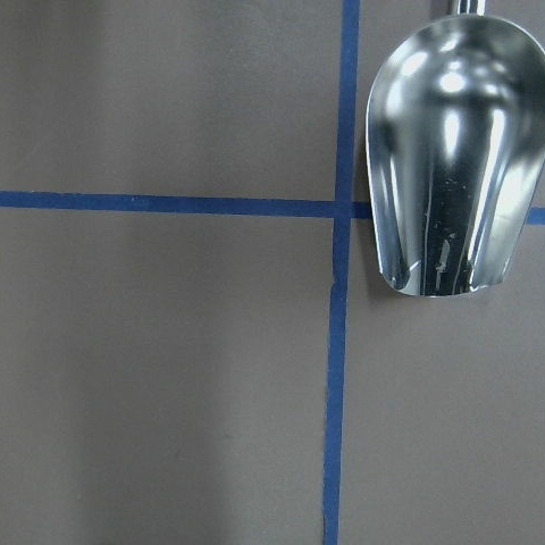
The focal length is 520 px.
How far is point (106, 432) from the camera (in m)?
0.319
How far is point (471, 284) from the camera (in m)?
0.294
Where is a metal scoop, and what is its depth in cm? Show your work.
Location: (462, 102)
Edge pixels: (366, 128), (539, 171)
Size in pixels = √((539 - 366)² + (171 - 128)²) = 178 px
Actual size ≈ 9.5 cm
Distance = focal length × actual size / size in pixels = 520 × 9.5 / 178 = 27.8 cm
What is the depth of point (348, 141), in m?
0.313
